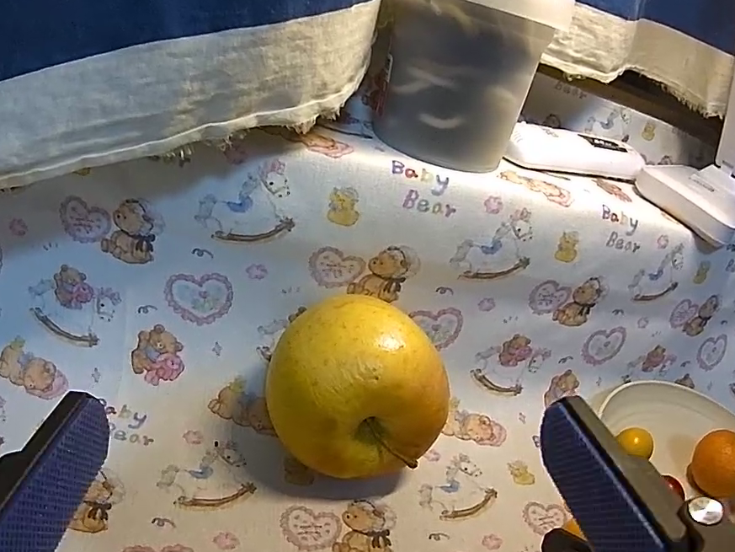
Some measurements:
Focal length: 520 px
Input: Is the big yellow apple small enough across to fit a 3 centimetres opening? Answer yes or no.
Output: no
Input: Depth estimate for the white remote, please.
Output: ~29.5 centimetres
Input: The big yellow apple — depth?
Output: ~21.5 centimetres
